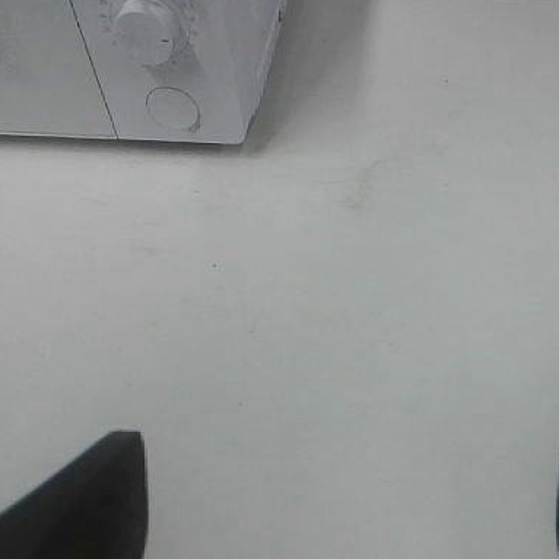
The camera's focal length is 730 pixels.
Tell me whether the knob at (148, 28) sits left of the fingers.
yes
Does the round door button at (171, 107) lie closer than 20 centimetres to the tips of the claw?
no
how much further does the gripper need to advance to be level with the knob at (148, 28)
Approx. 361 millimetres.
